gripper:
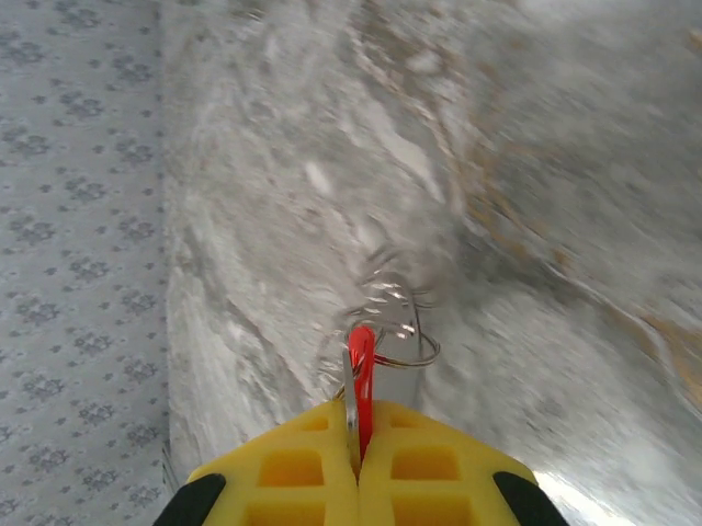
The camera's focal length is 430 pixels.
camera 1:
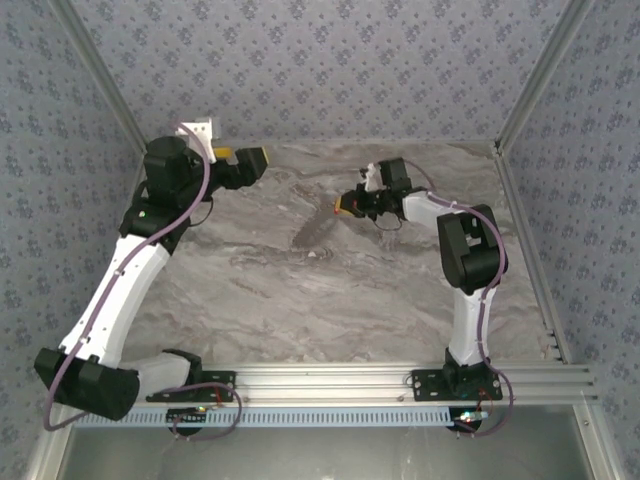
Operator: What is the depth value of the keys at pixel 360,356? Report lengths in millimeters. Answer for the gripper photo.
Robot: About 84 mm
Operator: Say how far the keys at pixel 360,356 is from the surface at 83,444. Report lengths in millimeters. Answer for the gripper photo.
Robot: About 769 mm
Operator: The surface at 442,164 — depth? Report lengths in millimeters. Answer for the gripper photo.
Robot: About 172 mm
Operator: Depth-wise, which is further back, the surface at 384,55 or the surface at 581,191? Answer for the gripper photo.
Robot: The surface at 384,55
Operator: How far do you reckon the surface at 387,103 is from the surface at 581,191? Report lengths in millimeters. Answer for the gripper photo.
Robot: About 102 mm
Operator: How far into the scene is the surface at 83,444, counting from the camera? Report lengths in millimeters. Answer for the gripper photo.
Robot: About 667 mm
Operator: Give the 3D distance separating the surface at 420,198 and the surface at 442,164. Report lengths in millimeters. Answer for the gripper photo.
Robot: About 18 mm
